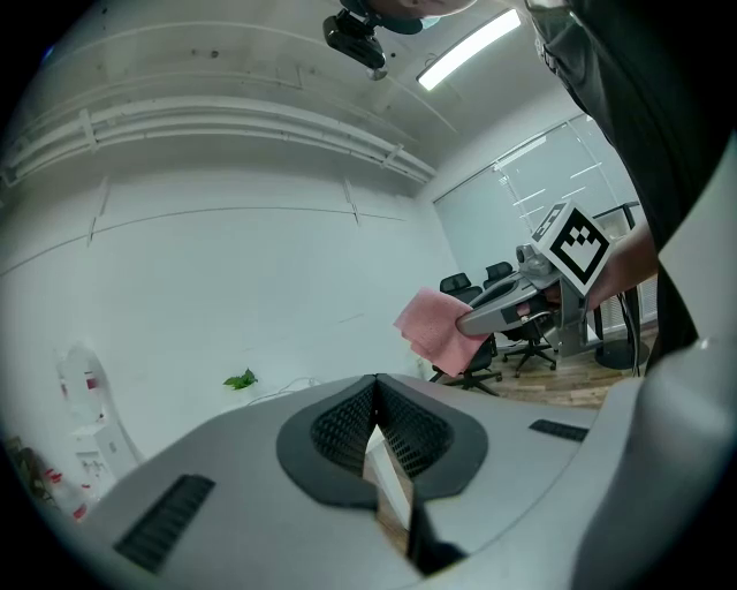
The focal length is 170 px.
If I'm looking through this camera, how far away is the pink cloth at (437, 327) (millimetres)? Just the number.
208

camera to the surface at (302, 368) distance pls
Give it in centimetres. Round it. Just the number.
116

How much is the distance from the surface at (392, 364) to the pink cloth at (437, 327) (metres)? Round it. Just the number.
1.57

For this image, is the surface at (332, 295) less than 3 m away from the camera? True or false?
true

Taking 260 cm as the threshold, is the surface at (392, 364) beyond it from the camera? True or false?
false

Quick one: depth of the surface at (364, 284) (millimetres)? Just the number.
1689

